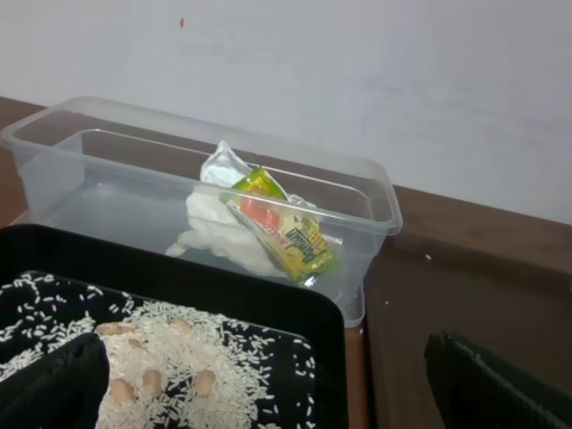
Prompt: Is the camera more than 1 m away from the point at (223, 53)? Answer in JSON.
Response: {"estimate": false}

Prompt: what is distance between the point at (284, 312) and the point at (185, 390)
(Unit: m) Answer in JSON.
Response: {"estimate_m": 0.095}

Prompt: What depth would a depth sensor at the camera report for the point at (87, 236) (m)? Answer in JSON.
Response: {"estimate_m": 0.298}

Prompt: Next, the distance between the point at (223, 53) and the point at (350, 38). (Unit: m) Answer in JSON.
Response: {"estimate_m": 0.181}

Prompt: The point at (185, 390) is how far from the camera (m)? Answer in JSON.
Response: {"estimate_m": 0.252}

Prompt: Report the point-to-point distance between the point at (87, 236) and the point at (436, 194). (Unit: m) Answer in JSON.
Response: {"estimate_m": 0.530}

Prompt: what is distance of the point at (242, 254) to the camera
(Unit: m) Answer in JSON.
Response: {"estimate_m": 0.318}

